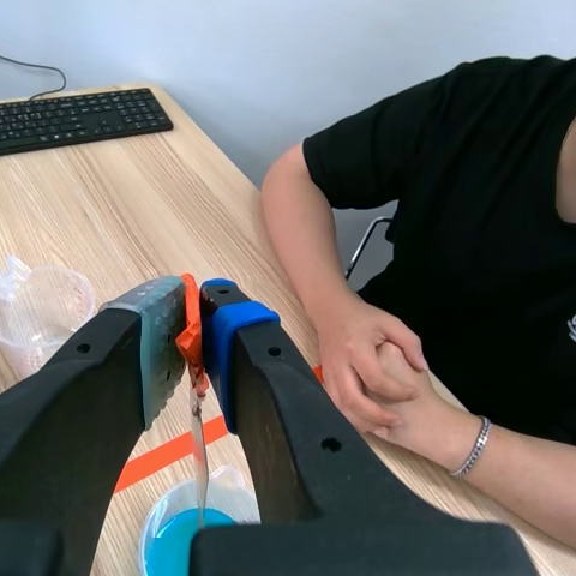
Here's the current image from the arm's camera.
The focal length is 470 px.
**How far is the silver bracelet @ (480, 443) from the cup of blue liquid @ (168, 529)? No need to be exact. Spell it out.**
twenty-nine centimetres

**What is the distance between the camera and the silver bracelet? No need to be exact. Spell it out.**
forty-three centimetres

